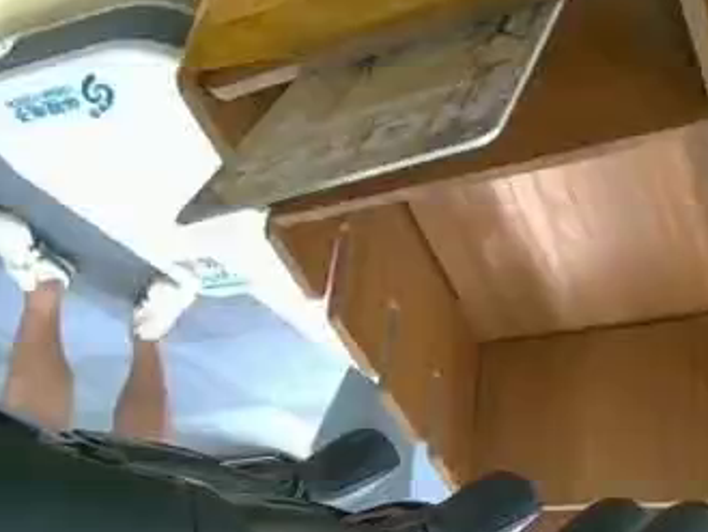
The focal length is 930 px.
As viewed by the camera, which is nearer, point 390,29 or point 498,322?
point 390,29

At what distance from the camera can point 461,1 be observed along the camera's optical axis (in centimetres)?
15.5

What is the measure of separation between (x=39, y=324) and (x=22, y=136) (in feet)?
5.506

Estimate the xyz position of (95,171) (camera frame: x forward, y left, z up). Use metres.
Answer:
(0.292, 0.075, 0.028)

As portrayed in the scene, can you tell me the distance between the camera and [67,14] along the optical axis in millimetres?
272

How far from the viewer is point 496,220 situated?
0.239m

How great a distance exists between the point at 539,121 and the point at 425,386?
0.305 ft

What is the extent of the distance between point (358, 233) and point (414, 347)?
0.035 m

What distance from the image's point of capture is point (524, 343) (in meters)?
0.261

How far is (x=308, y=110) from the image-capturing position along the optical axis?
0.156m

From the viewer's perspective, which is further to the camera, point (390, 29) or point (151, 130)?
point (151, 130)

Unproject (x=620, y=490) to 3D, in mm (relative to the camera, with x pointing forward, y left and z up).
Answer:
(224, -66, -56)

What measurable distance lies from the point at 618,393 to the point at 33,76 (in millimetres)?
178

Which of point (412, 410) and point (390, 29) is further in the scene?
point (412, 410)

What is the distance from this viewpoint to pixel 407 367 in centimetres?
23.7

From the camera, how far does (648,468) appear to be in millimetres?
222

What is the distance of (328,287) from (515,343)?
0.073 meters

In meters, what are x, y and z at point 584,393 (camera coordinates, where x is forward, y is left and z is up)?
(0.242, -0.062, -0.034)

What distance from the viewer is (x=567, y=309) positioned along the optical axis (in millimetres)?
250

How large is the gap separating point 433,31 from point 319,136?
1.29 inches

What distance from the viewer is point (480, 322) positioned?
0.265 metres
